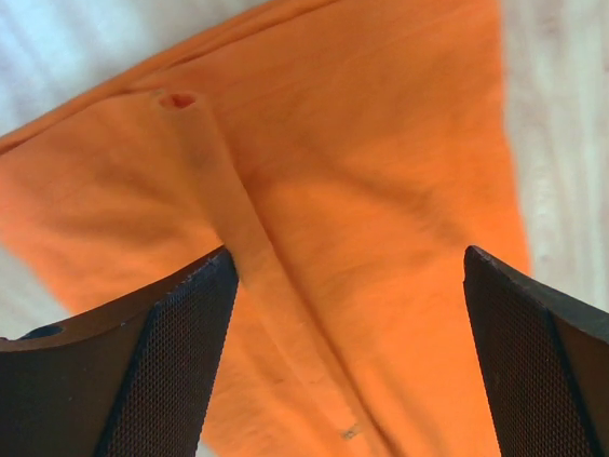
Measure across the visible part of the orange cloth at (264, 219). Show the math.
Real size ≈ 21.7 cm
Edges: (10, 249), (513, 191)
Size in pixels = √((513 - 10)² + (249 - 191)²) = 506 px
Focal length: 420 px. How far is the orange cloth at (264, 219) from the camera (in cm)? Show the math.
Distance from the camera = focal length × real size / size in pixels = 420 × 21.7 / 506 = 18.0 cm
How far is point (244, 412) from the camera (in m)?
0.215
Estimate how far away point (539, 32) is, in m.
0.188
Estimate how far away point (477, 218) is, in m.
0.220
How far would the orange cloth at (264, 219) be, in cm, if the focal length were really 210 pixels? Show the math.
Distance from the camera = focal length × real size / size in pixels = 210 × 21.7 / 506 = 9.0 cm
